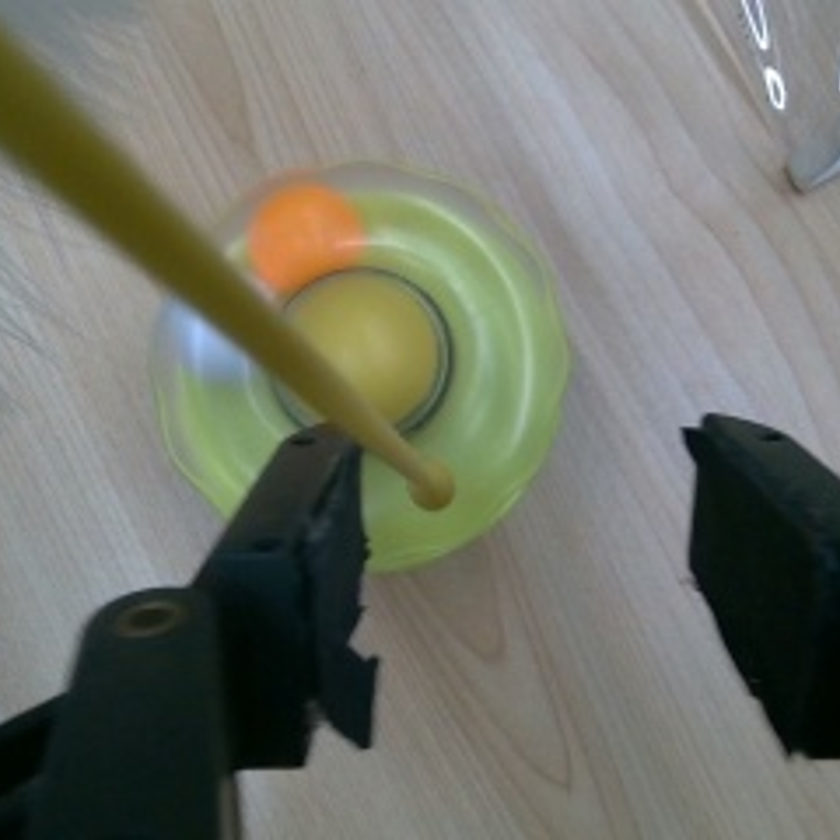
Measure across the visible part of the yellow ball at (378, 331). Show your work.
Physical span ~ 3.3 cm
Opposite edges: (324, 277), (438, 390)
Span in pixels = sqrt((438 - 324)**2 + (390 - 277)**2) = 161 px
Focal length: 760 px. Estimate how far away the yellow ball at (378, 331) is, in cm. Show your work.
Distance from the camera = focal length * physical span / span in pixels = 760 * 3.3 / 161 = 15.6 cm
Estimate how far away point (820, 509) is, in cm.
7.7
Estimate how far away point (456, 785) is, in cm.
20.3
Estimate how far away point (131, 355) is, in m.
0.201
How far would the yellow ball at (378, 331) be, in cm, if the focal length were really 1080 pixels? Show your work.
Distance from the camera = focal length * physical span / span in pixels = 1080 * 3.3 / 161 = 22.1 cm
